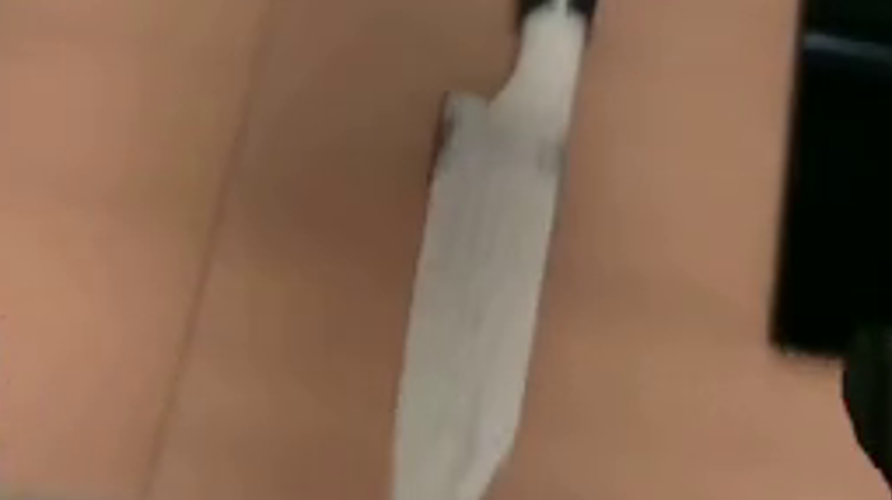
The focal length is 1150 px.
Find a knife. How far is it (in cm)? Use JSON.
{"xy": [491, 229], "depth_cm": 39.7}
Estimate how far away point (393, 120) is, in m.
0.415
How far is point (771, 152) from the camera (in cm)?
41.1
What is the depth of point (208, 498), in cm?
37.2
